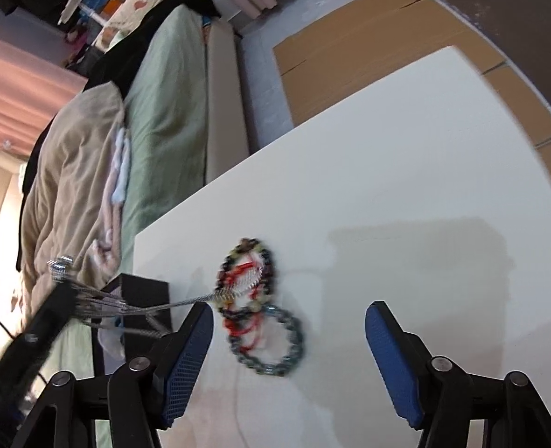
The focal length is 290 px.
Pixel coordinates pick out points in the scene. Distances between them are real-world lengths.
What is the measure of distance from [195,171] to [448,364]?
0.586 meters

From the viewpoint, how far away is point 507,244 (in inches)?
4.60

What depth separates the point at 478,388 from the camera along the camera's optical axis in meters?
0.061

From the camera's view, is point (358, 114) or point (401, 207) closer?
point (401, 207)

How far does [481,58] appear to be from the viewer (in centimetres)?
53.2

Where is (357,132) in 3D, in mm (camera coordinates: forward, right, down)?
(201, 60, -69)

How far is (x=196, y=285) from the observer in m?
0.269

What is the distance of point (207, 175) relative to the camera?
0.619m

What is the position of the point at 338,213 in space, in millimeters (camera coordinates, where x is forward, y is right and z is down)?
(194, 43, -7)

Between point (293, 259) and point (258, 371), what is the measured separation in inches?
3.48

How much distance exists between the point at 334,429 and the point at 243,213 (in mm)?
189

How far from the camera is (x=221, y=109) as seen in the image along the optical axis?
2.566 feet

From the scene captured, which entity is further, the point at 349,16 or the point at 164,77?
the point at 349,16

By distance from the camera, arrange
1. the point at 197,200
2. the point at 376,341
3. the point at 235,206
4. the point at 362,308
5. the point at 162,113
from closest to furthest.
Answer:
the point at 376,341
the point at 362,308
the point at 235,206
the point at 197,200
the point at 162,113

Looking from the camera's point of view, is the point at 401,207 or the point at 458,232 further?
the point at 401,207

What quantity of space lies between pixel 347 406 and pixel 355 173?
0.156 meters

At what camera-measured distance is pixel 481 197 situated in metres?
0.133

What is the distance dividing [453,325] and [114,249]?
467 millimetres

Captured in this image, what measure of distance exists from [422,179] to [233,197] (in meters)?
0.170

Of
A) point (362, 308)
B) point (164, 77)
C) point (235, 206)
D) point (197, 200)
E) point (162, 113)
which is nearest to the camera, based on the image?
point (362, 308)

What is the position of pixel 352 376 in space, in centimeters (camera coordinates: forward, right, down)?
(15.5, 4.7, 9.4)

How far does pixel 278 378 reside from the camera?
0.186 m

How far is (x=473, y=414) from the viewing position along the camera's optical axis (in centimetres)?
5.6
